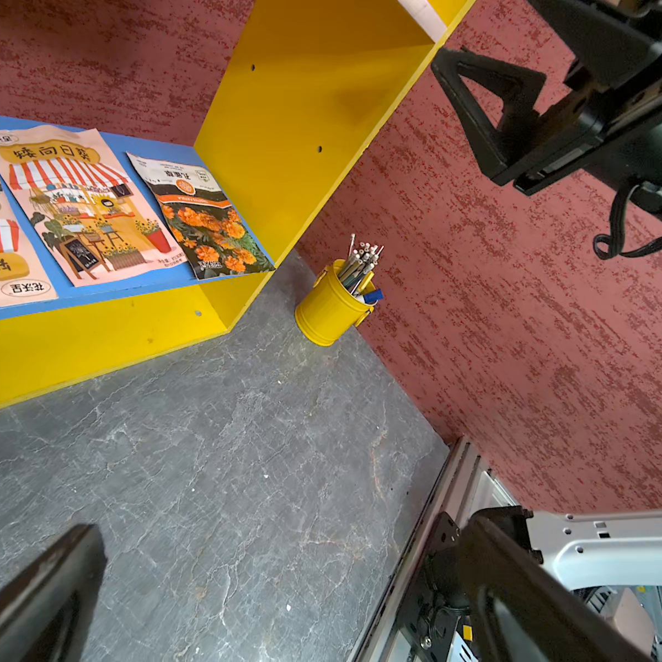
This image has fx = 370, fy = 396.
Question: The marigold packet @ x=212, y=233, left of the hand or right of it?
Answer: left

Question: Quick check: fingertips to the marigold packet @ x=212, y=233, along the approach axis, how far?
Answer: 35.5 centimetres

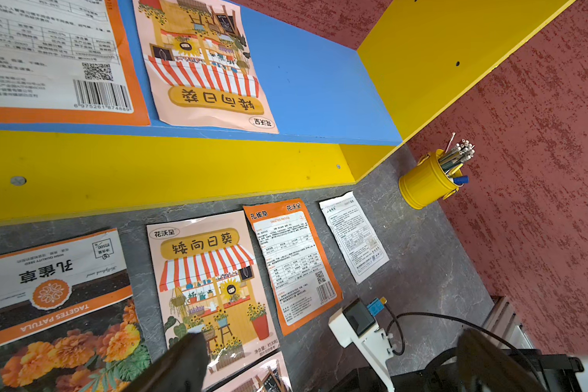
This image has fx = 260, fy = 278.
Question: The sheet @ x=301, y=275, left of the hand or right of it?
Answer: left

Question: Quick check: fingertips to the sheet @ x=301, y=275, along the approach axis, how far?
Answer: 23.0 centimetres

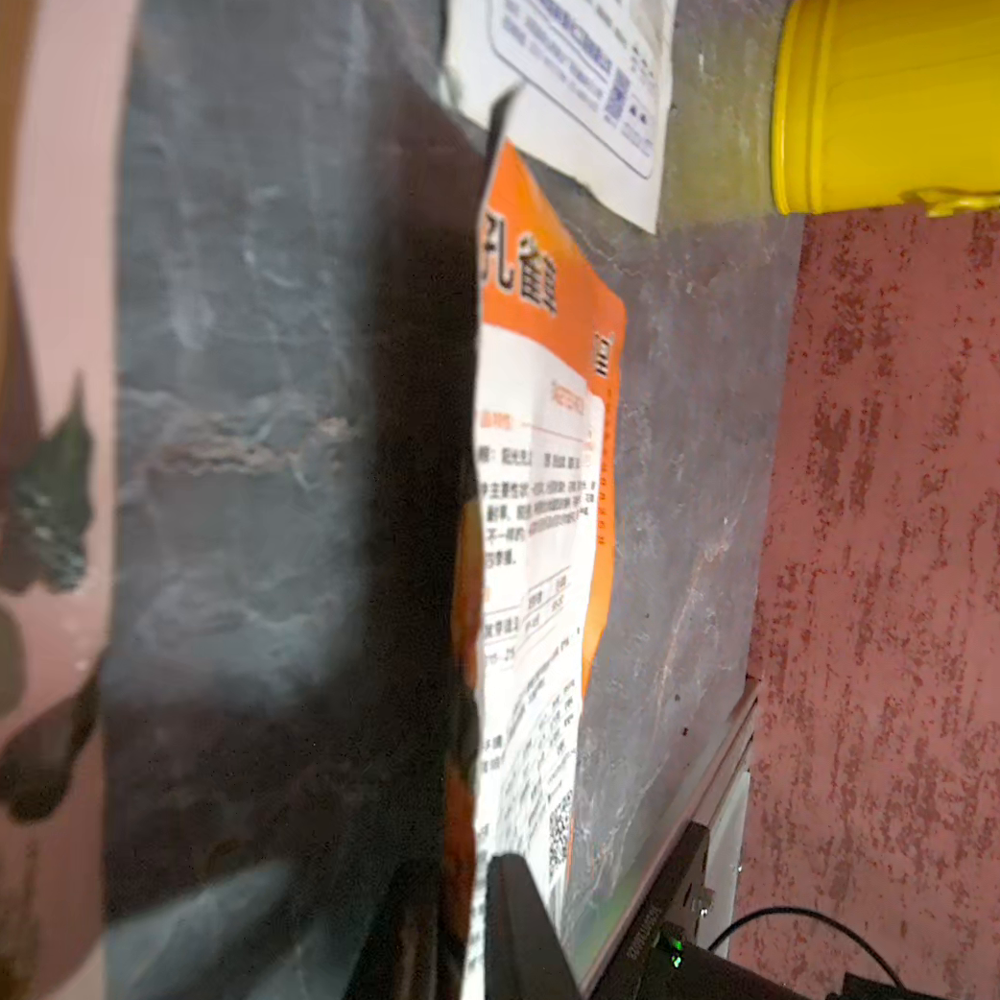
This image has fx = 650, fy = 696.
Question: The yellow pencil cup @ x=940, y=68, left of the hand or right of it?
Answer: right

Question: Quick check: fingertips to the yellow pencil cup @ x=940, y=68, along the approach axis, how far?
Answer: 25.6 centimetres

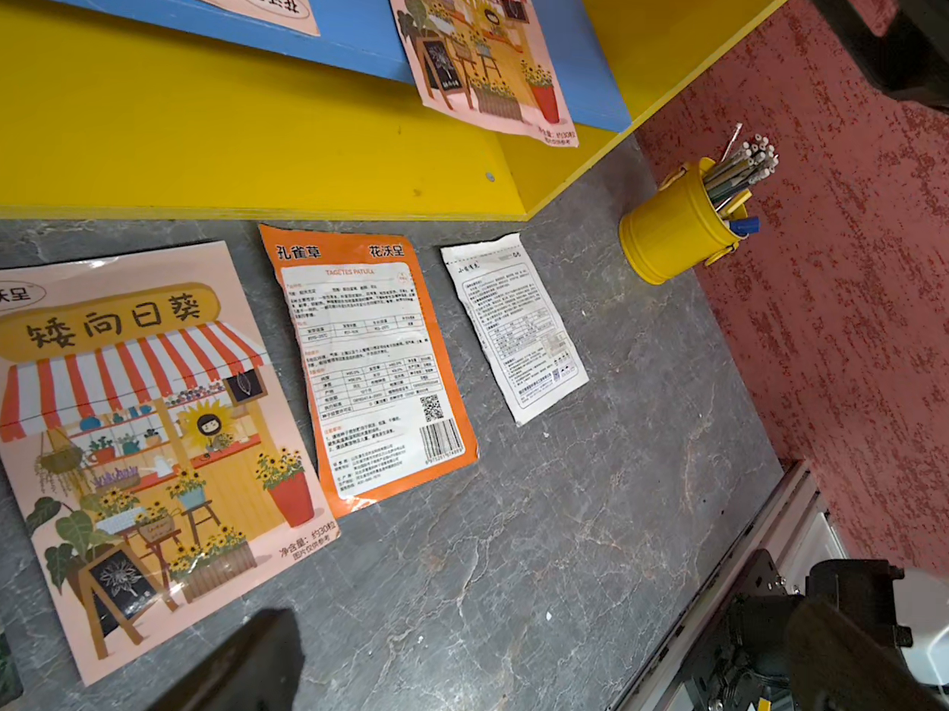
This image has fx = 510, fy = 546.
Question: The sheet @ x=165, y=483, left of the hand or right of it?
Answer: left

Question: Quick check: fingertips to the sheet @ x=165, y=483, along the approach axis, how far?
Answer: 12.9 centimetres

